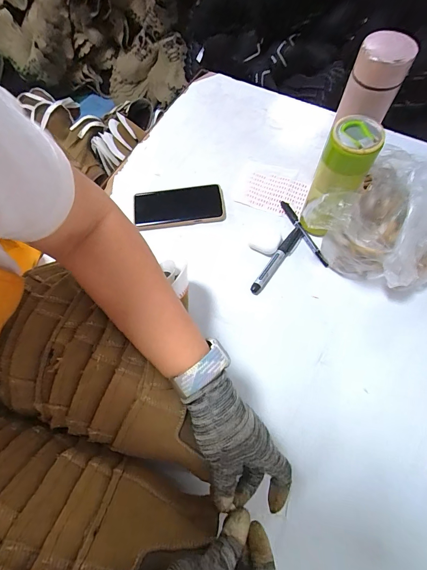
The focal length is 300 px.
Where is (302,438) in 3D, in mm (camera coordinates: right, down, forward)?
(122, 211, 418)

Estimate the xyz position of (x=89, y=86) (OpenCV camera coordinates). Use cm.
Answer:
(-79.8, -127.6, 196.2)

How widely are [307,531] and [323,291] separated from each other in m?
0.32

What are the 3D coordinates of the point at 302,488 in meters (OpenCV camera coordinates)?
(0.114, 0.261, 0.392)

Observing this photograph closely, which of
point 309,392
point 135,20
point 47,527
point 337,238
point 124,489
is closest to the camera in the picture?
point 47,527

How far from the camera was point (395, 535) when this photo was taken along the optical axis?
378 mm

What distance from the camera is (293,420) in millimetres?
429

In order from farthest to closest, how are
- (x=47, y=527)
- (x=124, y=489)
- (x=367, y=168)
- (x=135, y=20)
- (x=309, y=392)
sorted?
(x=135, y=20)
(x=309, y=392)
(x=367, y=168)
(x=124, y=489)
(x=47, y=527)

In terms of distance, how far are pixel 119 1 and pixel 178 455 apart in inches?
89.92

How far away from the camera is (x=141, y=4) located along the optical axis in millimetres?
1636

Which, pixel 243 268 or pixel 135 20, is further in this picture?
pixel 135 20

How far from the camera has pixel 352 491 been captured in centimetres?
39.6

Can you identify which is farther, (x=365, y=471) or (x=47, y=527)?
(x=365, y=471)

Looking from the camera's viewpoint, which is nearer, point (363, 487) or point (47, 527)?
point (47, 527)

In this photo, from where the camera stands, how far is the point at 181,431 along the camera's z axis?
0.32 metres

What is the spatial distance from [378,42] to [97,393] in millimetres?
522

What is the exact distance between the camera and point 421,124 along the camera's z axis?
1220 millimetres

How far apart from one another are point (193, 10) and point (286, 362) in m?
2.43

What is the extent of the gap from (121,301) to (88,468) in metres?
0.17

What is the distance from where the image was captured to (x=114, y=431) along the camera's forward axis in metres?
0.32

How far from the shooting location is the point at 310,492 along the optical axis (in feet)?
1.29

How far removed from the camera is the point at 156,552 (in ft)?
0.92

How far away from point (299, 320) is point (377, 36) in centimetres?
38.4
